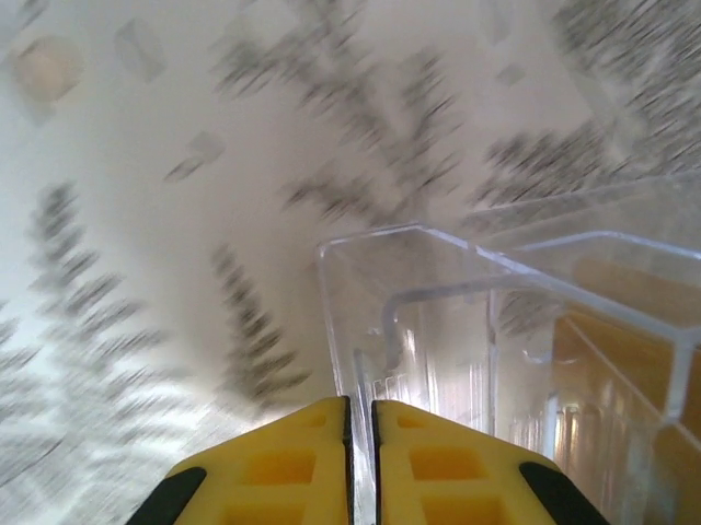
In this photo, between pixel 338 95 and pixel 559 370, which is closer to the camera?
pixel 338 95

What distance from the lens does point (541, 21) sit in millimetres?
81

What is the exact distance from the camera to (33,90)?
2.67 inches

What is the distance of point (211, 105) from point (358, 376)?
0.064 metres

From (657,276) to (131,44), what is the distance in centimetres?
12.5

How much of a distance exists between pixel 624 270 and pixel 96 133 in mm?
117

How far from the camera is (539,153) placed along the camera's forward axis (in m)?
0.089

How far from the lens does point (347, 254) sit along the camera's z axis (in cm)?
8.8

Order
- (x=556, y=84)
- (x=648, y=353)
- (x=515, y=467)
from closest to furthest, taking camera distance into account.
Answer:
(x=515, y=467) < (x=556, y=84) < (x=648, y=353)

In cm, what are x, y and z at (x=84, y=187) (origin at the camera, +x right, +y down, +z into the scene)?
(-4.7, -1.3, 7.4)

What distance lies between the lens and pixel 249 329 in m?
0.089

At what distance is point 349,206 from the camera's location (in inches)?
3.33

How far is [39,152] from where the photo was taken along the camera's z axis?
0.232 feet

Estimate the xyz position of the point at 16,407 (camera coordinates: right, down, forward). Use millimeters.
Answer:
(-67, 29, 84)

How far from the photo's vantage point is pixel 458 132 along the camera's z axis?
3.32 inches

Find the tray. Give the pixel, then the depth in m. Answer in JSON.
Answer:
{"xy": [438, 317], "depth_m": 0.097}

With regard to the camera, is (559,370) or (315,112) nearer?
(315,112)

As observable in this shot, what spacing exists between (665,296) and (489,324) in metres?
0.049
